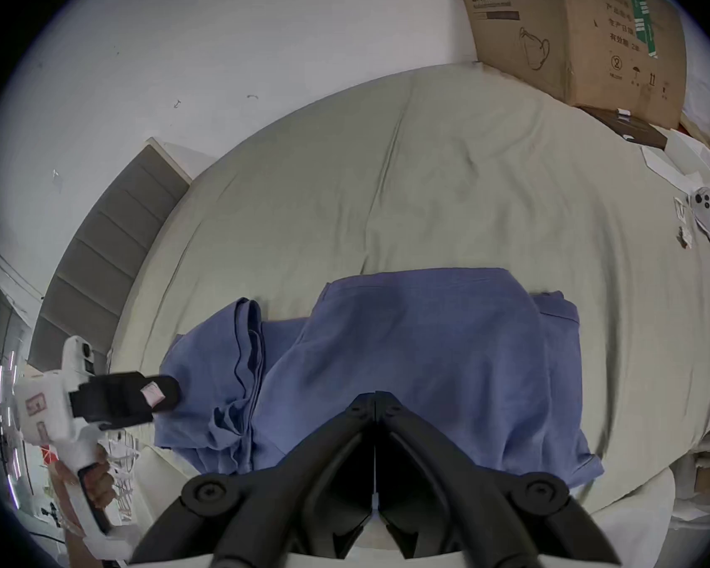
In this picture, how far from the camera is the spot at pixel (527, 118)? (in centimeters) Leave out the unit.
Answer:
27.0
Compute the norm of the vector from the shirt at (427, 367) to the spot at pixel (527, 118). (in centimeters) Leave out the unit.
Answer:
44.2
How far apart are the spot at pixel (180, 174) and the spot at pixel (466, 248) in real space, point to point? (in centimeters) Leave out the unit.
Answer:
144.5
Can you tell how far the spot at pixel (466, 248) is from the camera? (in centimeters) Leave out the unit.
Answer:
19.7
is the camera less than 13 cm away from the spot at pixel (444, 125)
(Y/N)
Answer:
N
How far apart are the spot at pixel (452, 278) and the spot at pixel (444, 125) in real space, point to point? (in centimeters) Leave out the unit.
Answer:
30.9
